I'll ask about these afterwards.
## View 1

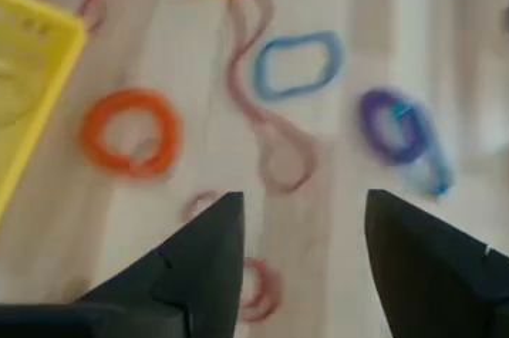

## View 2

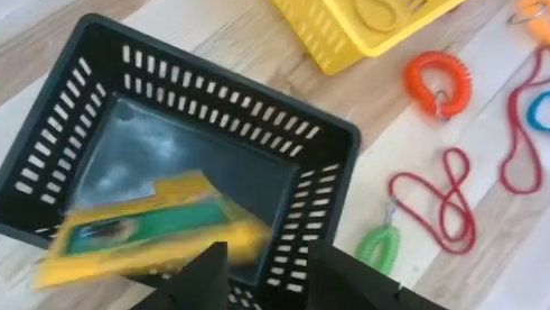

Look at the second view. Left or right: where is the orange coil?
Right
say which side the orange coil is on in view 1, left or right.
Left
